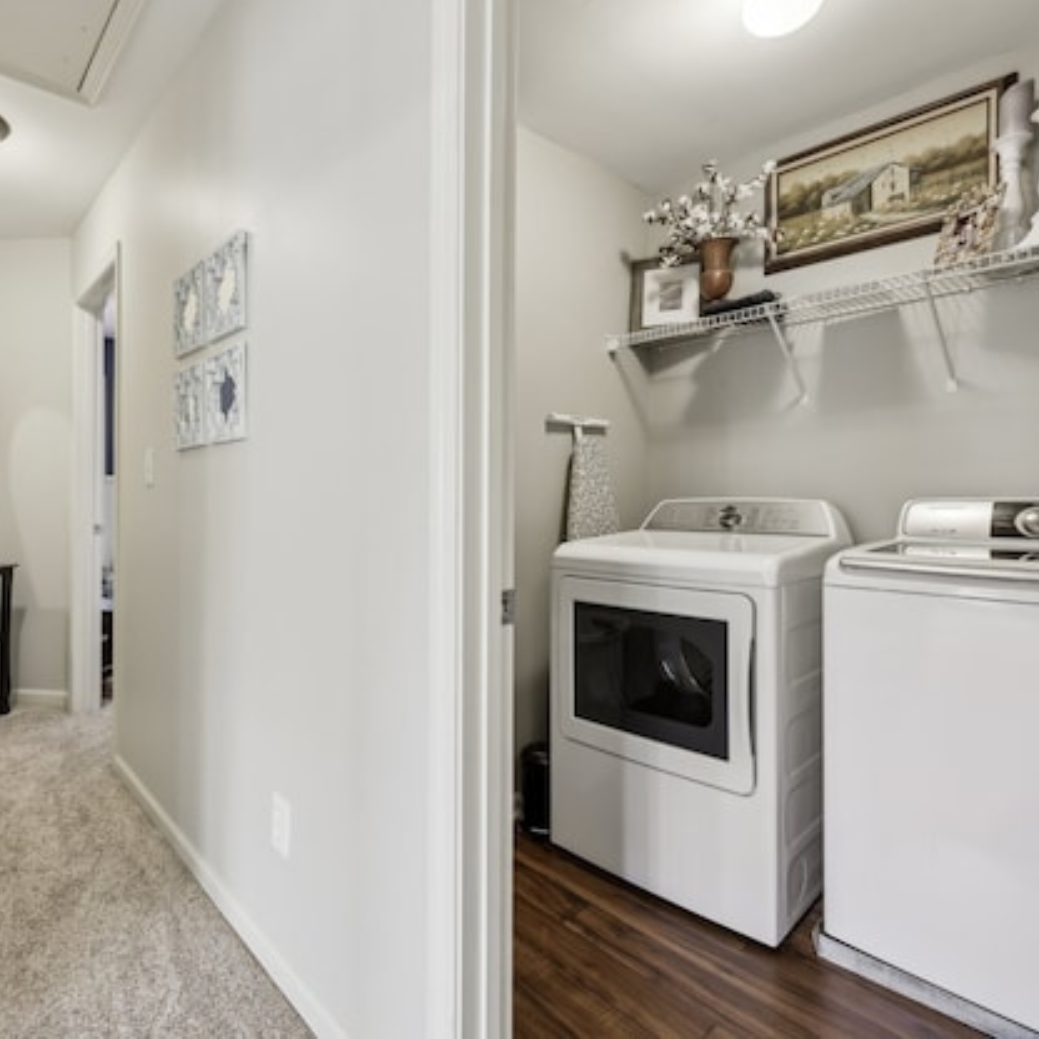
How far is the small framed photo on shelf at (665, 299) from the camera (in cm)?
237.9
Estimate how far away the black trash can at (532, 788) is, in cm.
216.6
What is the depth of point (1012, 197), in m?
1.764
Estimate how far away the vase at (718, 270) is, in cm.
226.8
